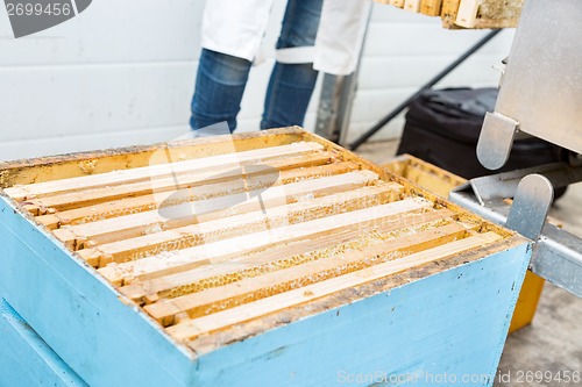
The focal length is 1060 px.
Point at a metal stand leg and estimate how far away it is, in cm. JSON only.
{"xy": [421, 90], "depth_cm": 271.1}
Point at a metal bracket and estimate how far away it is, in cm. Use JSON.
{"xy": [531, 206], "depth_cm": 154.4}
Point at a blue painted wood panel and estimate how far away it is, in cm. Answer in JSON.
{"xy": [390, 334], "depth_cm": 137.3}
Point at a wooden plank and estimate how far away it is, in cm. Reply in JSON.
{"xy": [204, 209], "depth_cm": 148.5}
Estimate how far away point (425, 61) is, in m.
2.96
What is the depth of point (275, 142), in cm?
172.7
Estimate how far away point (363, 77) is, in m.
2.81
